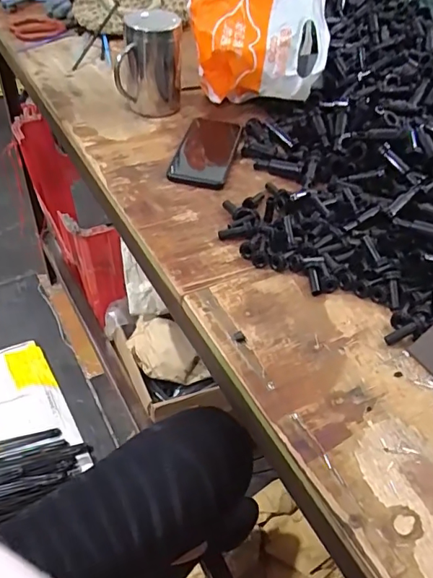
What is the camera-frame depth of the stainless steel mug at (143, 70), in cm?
71.1
